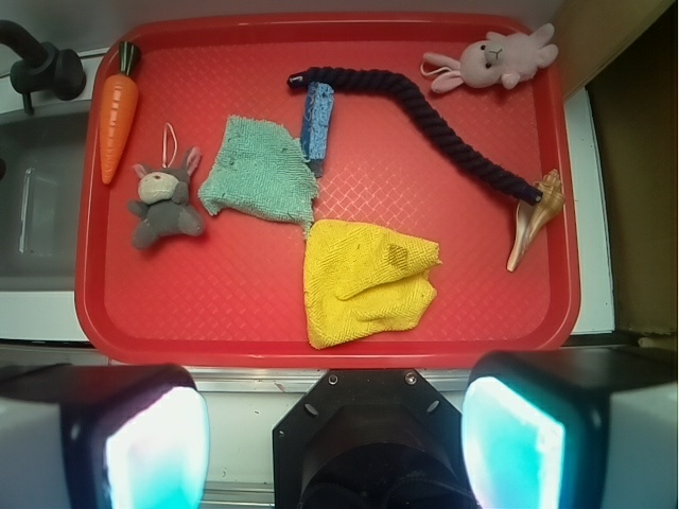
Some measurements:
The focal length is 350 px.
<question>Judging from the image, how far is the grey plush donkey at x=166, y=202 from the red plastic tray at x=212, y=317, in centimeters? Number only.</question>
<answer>10.3</answer>
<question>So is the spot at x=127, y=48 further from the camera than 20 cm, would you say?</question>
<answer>yes</answer>
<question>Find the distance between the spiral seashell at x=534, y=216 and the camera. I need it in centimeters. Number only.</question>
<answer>27.5</answer>
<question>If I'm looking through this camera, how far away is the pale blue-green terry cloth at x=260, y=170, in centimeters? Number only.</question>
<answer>29.0</answer>
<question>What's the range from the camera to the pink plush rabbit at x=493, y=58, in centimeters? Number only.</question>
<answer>28.2</answer>
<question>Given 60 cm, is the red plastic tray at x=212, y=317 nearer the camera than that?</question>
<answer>yes</answer>
